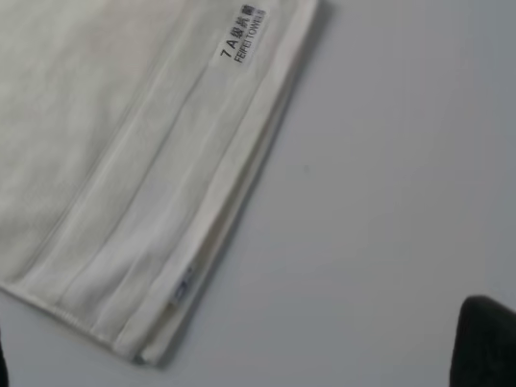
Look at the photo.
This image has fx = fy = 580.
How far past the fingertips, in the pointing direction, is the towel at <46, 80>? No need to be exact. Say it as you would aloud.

thirty-eight centimetres

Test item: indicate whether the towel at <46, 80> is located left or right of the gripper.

left

